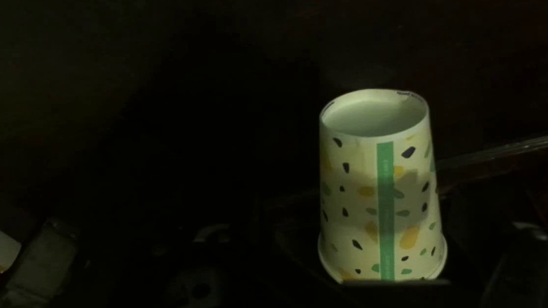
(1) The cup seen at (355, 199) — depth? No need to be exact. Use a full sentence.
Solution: The cup seen at (355, 199) appears at a camera distance of 21 centimeters.
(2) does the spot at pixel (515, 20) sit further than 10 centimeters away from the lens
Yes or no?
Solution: Yes.
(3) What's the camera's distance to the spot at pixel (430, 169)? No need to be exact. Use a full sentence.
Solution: From the viewpoint of this photo, the spot at pixel (430, 169) is 20 centimeters away.
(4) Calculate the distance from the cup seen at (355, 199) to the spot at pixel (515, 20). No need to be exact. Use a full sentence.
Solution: The segment joining the cup seen at (355, 199) and the spot at pixel (515, 20) has a length of 13 centimeters.
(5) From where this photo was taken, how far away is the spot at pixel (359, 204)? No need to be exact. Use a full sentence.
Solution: The spot at pixel (359, 204) has a depth from the camera of 21 centimeters.
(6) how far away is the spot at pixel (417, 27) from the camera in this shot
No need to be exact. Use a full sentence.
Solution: Relative to the camera, the spot at pixel (417, 27) sits at a depth of 20 centimeters.
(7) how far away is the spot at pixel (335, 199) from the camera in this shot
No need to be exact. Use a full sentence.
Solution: The spot at pixel (335, 199) is at a depth of 22 centimeters.
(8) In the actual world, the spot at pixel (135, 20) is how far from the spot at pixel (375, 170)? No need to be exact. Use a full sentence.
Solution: Measured in 3D, the distance from the spot at pixel (135, 20) to the spot at pixel (375, 170) is 16 centimeters.
